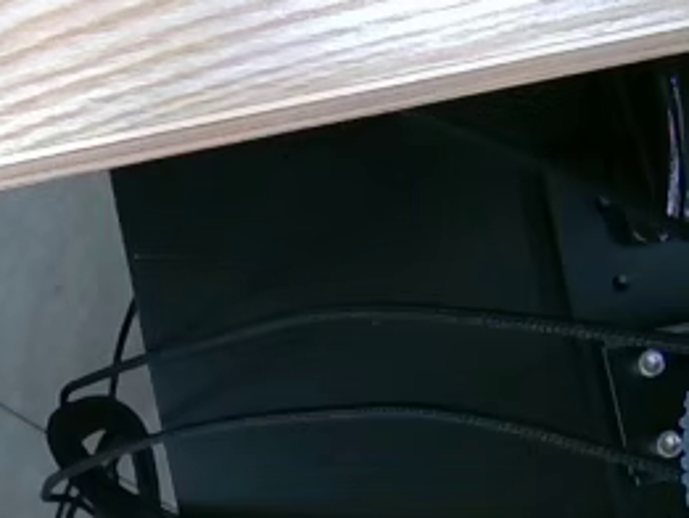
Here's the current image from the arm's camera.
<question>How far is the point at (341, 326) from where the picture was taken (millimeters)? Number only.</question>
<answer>389</answer>
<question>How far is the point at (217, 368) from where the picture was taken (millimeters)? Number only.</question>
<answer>383</answer>
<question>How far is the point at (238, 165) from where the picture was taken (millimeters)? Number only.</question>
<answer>388</answer>
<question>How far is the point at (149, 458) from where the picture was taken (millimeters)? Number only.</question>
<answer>399</answer>
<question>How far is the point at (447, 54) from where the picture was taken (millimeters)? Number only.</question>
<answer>169</answer>
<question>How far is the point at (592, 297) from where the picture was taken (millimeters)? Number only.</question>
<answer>396</answer>
